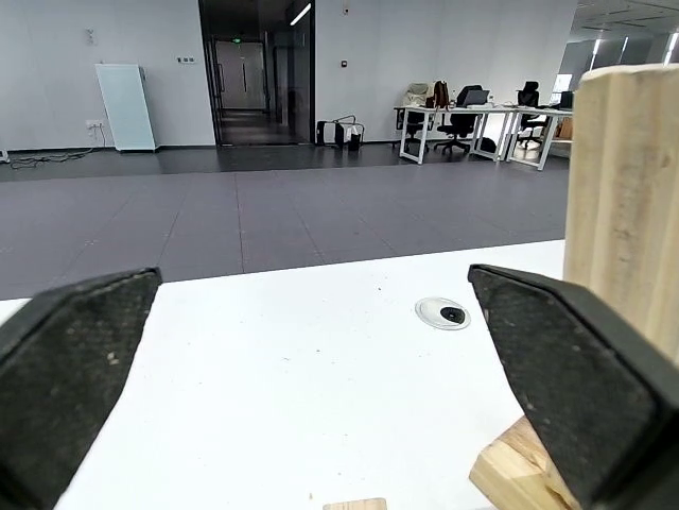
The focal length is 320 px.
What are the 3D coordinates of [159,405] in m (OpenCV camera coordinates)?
(-0.146, 0.113, 0.265)

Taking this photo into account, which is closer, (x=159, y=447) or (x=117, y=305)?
(x=117, y=305)

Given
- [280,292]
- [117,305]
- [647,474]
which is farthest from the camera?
[280,292]

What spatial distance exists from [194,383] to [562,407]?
0.291 m

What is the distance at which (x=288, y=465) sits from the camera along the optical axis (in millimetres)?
224

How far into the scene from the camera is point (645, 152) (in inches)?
3.81

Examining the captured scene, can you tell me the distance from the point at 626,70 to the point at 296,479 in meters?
0.260

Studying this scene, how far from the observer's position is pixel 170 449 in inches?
9.14

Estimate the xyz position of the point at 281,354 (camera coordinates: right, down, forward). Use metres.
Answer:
(-0.055, 0.086, 0.321)

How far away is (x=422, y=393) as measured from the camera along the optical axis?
0.282 metres

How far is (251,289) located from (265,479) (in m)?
0.248

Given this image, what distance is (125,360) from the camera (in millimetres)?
83

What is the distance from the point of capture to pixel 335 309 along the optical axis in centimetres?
39.0

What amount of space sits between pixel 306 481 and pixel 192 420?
104mm

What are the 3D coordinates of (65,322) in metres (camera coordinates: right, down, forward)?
(-0.053, 0.011, 0.063)

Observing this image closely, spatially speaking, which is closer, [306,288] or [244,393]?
[244,393]

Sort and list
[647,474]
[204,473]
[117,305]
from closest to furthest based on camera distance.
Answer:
[647,474]
[117,305]
[204,473]

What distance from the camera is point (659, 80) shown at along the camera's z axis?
0.088 metres

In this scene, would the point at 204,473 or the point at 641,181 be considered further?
the point at 204,473

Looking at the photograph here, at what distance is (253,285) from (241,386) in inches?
6.92

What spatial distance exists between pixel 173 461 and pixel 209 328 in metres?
0.149

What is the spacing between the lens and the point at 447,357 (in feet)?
1.059

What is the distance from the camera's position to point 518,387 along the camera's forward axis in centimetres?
7.7
